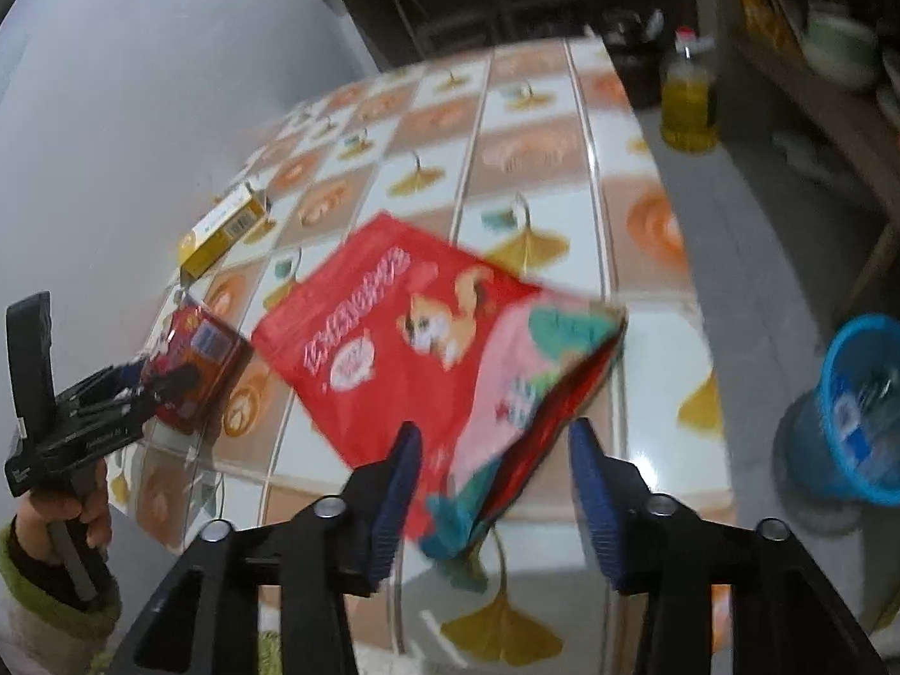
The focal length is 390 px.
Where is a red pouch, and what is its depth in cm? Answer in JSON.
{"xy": [403, 327], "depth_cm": 21.7}
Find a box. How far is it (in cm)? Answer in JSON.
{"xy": [240, 209], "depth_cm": 34.6}
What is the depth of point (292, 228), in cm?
33.2
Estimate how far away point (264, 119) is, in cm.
60.3
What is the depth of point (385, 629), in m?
0.140
